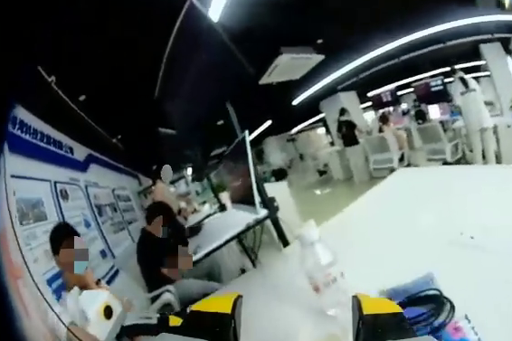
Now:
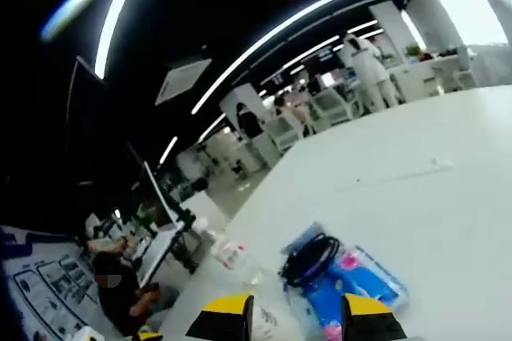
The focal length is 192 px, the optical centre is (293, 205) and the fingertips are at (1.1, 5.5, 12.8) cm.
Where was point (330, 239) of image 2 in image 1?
[444, 300]
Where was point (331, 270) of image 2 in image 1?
[440, 336]
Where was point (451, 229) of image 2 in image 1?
out of view
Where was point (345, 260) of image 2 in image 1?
[452, 327]
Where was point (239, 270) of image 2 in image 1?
[327, 297]
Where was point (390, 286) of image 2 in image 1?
out of view
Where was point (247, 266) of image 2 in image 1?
[337, 295]
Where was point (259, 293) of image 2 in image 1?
[335, 329]
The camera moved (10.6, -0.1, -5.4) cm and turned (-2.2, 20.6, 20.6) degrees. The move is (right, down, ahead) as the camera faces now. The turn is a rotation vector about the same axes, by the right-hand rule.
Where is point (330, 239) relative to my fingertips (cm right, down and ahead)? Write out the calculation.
Match in image 1: (444, 300)
Lens distortion: too large to triangulate
Depth by eye: about 29.9 cm
Right of the camera: about 5.9 cm
Down from the camera: about 5.5 cm
Offset = (right, down, depth) - fingertips = (5.9, 5.5, 29.9) - (1.1, 5.5, 12.8) = (4.8, 0.0, 17.1) cm
Would closing now pinch that exact spot? no
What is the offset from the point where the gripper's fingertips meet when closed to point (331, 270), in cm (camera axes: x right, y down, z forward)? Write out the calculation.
Match in image 1: (440, 336)
Lens distortion: too large to triangulate
Depth by eye: about 26.1 cm
Right of the camera: about 5.4 cm
Down from the camera: about 9.4 cm
Offset = (right, down, depth) - fingertips = (5.4, 9.4, 26.1) - (1.1, 5.5, 12.8) = (4.3, 3.9, 13.3) cm
Would closing now pinch that exact spot? no
